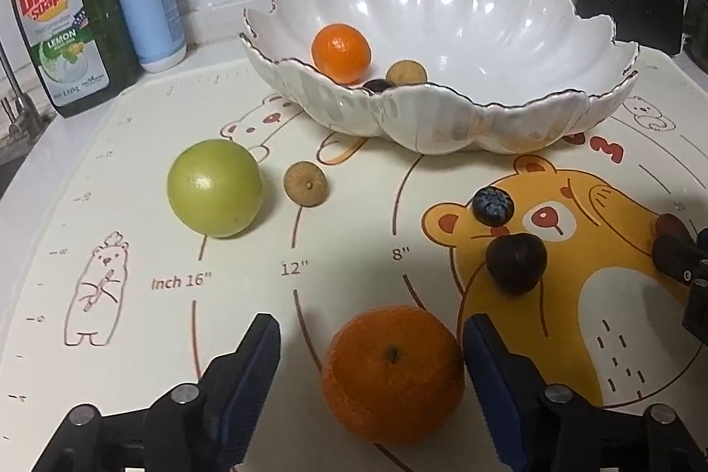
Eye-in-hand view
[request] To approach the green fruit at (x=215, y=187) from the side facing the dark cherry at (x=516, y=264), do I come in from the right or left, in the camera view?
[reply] right
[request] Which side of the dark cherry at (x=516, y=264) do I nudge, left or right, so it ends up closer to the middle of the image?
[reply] right
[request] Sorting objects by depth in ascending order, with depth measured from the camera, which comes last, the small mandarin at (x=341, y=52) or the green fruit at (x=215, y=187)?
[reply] the small mandarin
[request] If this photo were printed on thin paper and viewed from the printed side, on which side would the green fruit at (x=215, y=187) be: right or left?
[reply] left
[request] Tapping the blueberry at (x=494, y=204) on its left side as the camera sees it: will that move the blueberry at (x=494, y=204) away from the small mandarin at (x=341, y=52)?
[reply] yes
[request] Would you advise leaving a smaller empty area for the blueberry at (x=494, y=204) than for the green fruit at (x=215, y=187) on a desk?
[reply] yes
